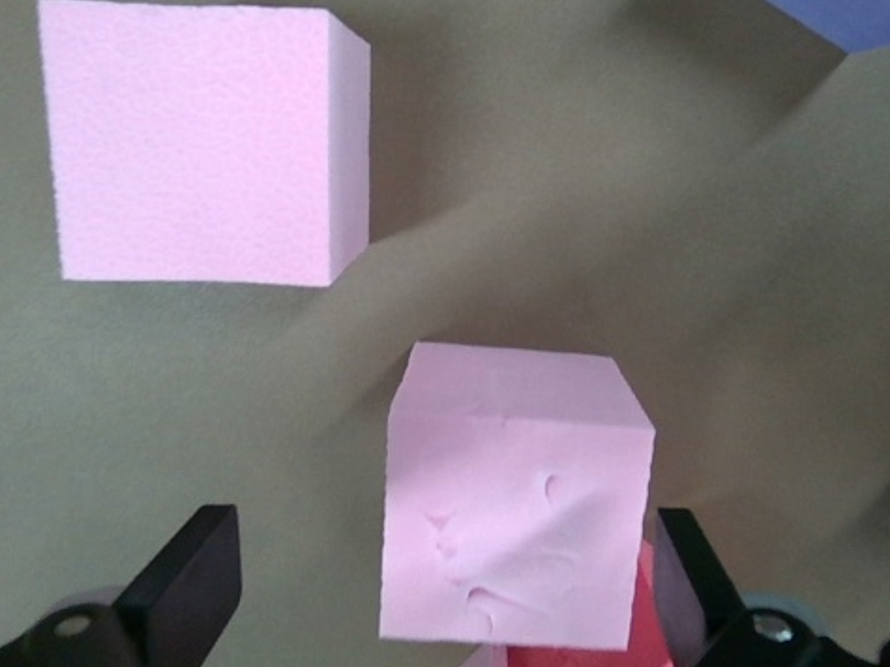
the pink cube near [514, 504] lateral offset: right by 0.016 meters
